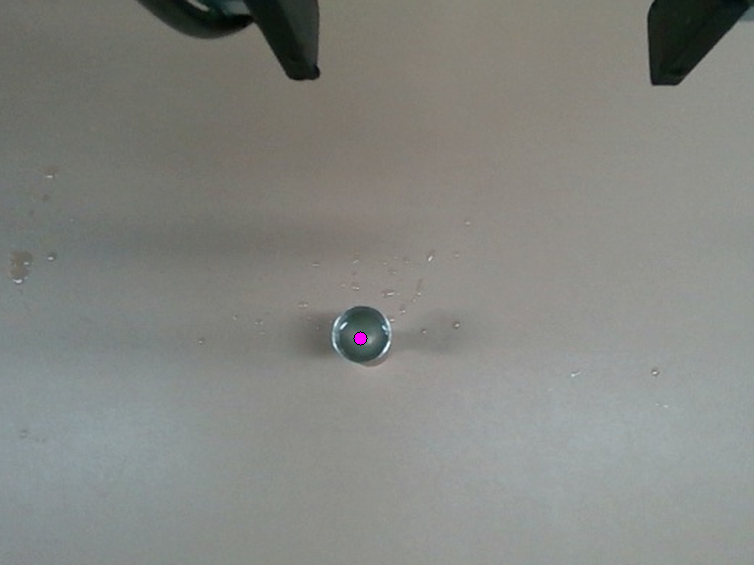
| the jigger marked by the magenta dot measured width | 5 cm |
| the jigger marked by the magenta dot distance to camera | 47 cm |
